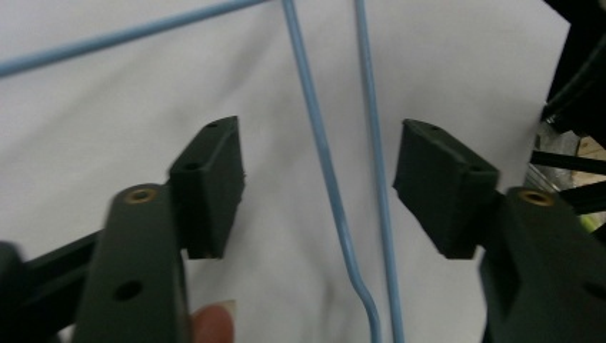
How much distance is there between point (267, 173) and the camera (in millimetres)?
152

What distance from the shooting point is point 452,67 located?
0.751ft

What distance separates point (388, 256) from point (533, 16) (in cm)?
29.3

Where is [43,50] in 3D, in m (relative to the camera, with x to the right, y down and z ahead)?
(-0.113, -0.053, 0.134)

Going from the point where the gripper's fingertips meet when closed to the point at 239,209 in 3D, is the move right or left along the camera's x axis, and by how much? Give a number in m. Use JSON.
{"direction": "left", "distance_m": 0.034}

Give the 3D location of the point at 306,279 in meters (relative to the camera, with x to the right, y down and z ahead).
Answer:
(0.002, 0.049, 0.142)

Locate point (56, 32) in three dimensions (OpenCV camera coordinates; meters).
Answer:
(-0.111, -0.063, 0.138)

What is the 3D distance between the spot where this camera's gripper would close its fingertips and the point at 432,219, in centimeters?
4.2

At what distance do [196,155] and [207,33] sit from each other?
0.360 ft

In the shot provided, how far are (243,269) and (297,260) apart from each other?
1.00 inches

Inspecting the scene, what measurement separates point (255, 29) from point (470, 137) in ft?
0.517

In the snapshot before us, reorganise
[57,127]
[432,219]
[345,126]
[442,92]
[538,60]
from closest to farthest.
[432,219], [57,127], [345,126], [442,92], [538,60]

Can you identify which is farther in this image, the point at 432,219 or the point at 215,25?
the point at 215,25

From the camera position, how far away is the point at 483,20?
0.263 m

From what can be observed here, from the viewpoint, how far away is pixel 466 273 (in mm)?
175

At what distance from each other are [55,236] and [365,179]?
0.140m

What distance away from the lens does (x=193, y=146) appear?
0.293 ft

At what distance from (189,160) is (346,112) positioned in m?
0.119

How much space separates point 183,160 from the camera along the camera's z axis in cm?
8.2

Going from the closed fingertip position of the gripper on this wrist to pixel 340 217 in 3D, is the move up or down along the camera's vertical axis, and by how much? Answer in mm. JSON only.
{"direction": "down", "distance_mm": 28}

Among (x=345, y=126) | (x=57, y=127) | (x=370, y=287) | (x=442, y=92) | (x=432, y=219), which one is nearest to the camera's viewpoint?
(x=432, y=219)

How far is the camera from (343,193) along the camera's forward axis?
164 mm

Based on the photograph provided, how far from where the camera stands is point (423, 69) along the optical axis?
0.712ft

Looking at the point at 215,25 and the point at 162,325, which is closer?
the point at 162,325

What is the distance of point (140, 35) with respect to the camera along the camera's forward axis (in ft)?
0.498

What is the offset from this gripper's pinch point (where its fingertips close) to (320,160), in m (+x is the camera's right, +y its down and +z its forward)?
(0.005, -0.001, 0.058)

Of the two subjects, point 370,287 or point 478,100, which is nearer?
point 370,287
